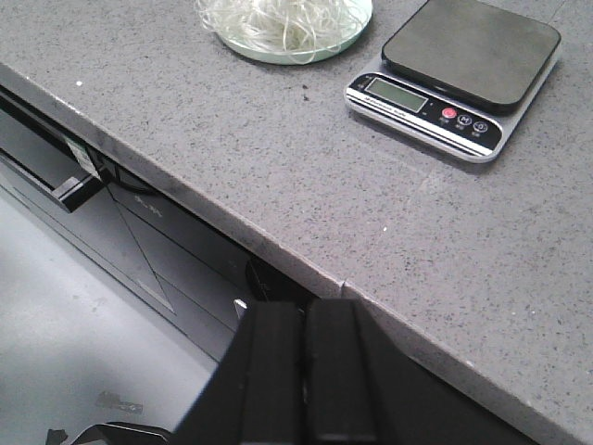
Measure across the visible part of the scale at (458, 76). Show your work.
Real span ≈ 14.1 cm
Edges: (388, 40), (529, 103)
Span in the image = √((529 − 388)² + (103 − 40)²) = 154 px
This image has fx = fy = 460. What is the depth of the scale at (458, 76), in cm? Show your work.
Distance = focal length × real span ÷ span in the image = 460 × 14.1 ÷ 154 = 42.1 cm
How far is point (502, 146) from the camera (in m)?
0.39
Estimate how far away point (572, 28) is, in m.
0.52
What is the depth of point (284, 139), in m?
0.42
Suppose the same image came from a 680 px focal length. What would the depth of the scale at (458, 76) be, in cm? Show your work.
Distance = focal length × real span ÷ span in the image = 680 × 14.1 ÷ 154 = 62.3 cm
